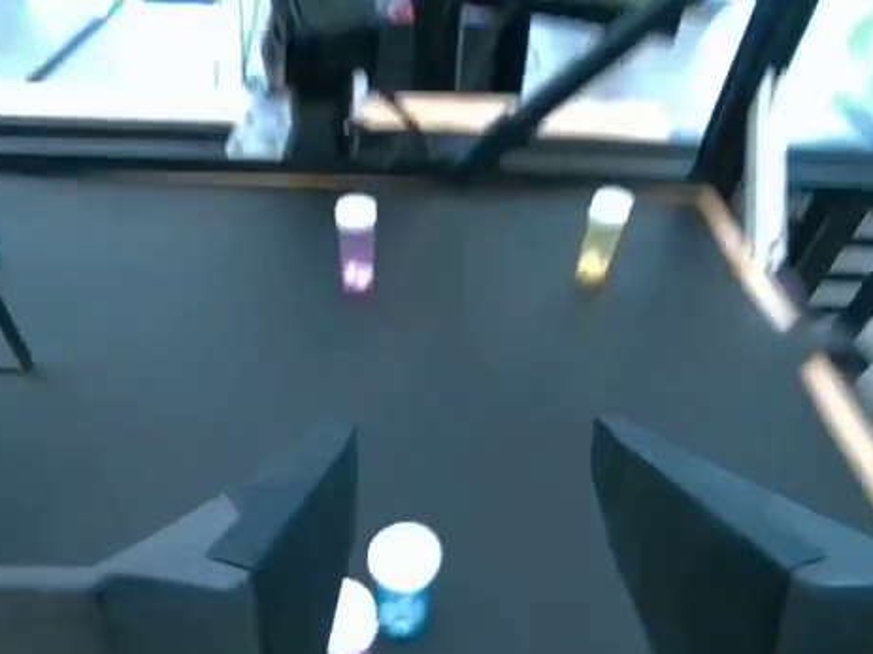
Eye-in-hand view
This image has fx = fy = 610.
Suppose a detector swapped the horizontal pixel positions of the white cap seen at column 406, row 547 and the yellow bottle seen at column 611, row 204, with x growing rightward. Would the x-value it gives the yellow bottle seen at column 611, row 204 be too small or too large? too small
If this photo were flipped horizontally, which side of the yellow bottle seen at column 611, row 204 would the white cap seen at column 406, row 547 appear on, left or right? right
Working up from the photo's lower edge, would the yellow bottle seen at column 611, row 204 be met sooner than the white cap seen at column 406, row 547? no
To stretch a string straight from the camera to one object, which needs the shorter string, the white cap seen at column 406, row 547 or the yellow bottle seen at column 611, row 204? the white cap
